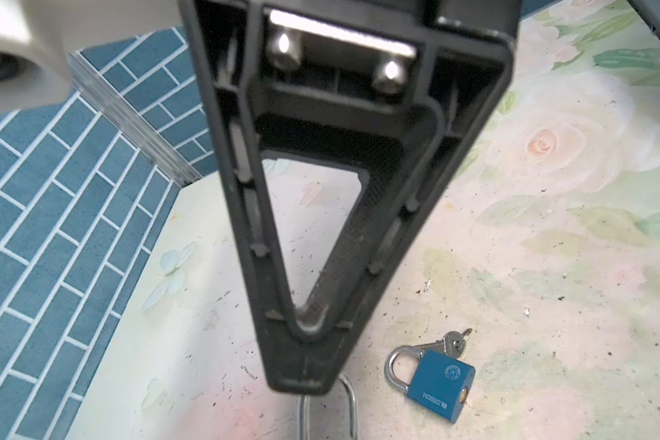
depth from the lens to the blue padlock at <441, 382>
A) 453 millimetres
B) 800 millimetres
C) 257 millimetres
C)
